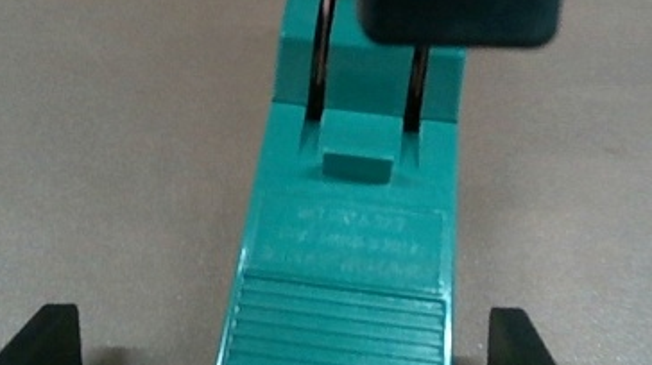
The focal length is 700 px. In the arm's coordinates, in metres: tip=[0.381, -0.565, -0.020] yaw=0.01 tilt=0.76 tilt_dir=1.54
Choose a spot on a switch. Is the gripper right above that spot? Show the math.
Switch: at (351, 219)
Going straight down, the gripper lands at: (284, 346)
Offset right in the image ~ 0.014 m
Offset up in the image ~ 0.013 m
Image right, in the arm's axes = (cos(yaw), sin(yaw)) = (cos(0.01), sin(0.01)) = (1.000, 0.010)
Image up, in the arm's axes = (-sin(yaw), cos(yaw)) = (-0.010, 1.000)
Move = offset right * image right + offset up * image up = 0.014 * (1.000, 0.010) + 0.013 * (-0.010, 1.000) = (0.014, 0.013) m
Target = tip + move = (0.381, -0.565) + (0.014, 0.013) = (0.395, -0.552) m
Distance to move = sqrt(0.014**2 + 0.013**2) = 0.019 m
Lined up (within 0.02 m)? 0.019 < 0.02, so yes
